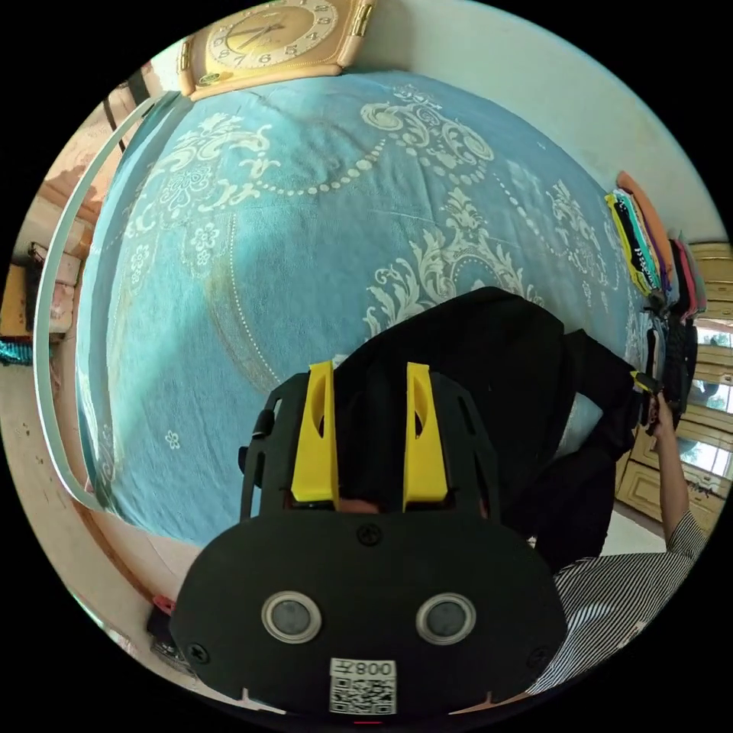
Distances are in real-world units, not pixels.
Calculate the distance from the spot at pixel (506, 246) to the spot at pixel (337, 223).
~288 millimeters
What's the depth of the spot at pixel (525, 292) in this frame?
Estimated at 305 millimeters.
In this picture, how far from the camera is the spot at pixel (192, 263)?
Close to 212 millimeters.
